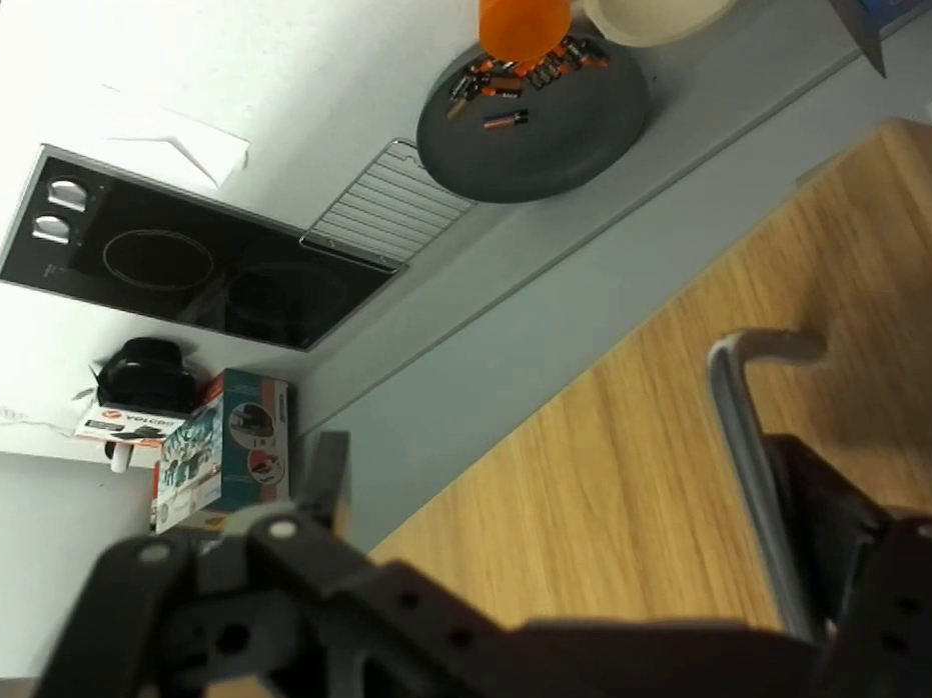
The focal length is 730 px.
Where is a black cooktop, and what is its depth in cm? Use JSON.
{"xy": [131, 246], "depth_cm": 99.8}
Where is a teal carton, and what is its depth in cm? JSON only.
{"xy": [224, 453], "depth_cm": 126.4}
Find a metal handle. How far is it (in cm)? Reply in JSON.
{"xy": [741, 428], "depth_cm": 15.0}
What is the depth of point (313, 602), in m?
0.10
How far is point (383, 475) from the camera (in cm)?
116.0
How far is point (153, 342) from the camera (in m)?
1.24
